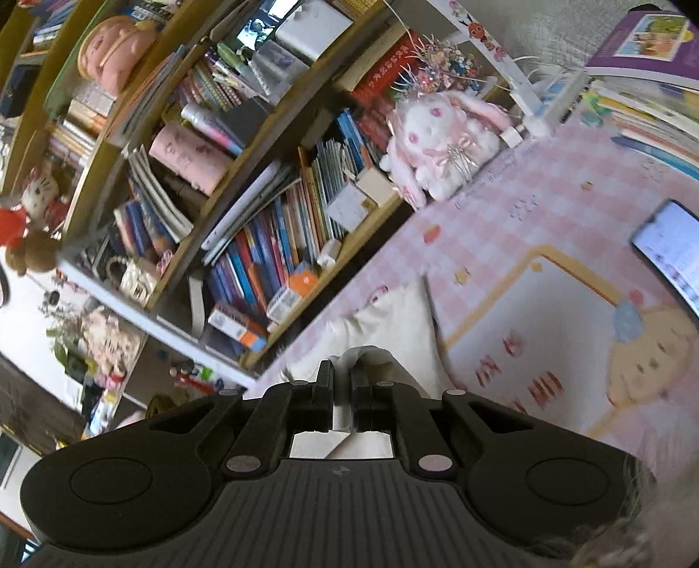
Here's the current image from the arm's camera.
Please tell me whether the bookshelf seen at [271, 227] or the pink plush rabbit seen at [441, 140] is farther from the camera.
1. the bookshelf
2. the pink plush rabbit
1
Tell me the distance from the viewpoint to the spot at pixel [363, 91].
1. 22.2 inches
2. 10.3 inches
1
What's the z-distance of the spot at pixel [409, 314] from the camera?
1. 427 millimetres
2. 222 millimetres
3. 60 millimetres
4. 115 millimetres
1
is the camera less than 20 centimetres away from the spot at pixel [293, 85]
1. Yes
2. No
2
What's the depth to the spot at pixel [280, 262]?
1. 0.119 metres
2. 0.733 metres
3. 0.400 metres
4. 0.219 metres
2
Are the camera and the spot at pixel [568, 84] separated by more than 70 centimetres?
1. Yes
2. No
2
